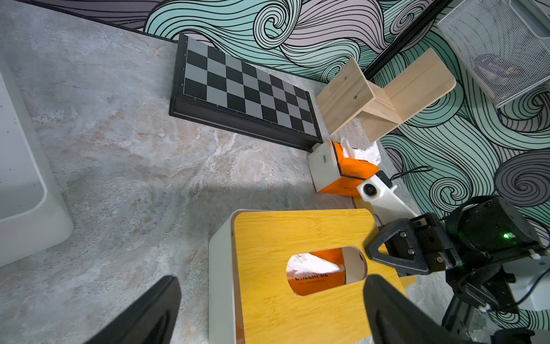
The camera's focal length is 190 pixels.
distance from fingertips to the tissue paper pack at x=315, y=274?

approximately 15.2 cm

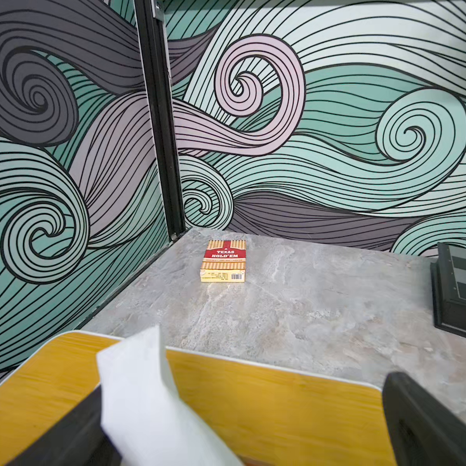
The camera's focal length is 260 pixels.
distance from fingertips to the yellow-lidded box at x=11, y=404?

approximately 12.8 cm

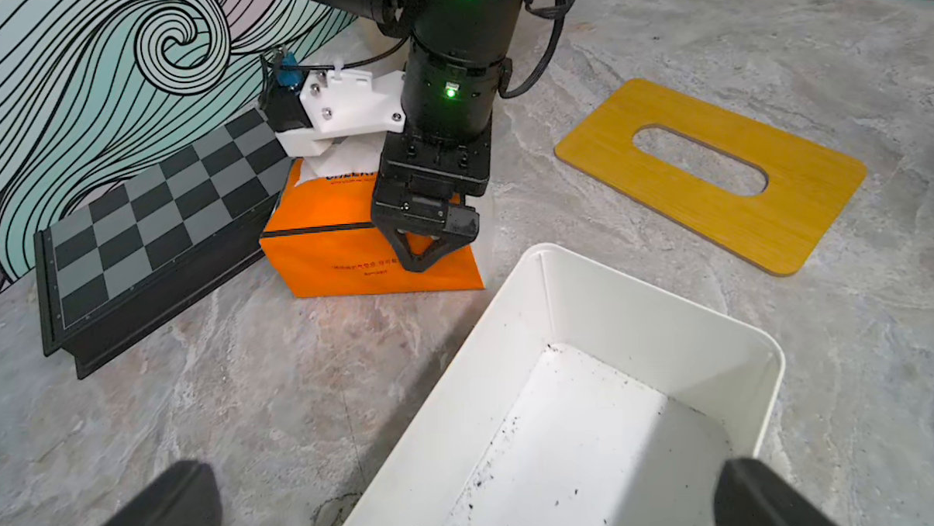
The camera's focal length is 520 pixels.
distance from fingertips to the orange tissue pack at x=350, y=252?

approximately 29.0 cm

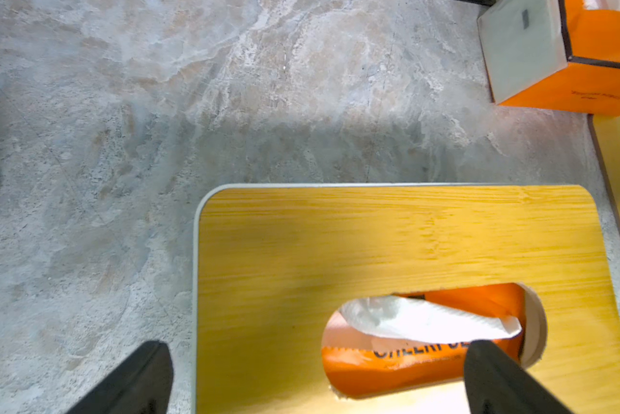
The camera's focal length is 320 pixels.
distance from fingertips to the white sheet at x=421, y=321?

approximately 7.7 cm

